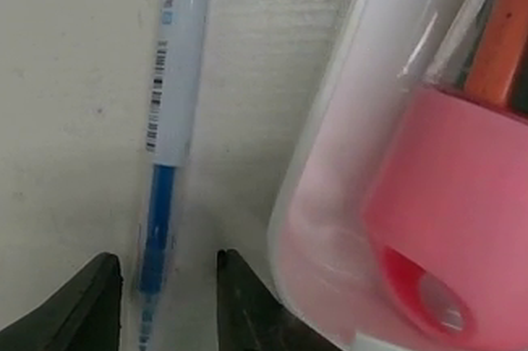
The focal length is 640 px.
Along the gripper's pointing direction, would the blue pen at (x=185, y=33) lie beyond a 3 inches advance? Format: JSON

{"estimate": false}

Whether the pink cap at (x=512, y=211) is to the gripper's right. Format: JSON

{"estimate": true}

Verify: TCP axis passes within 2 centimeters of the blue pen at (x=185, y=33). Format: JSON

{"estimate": false}

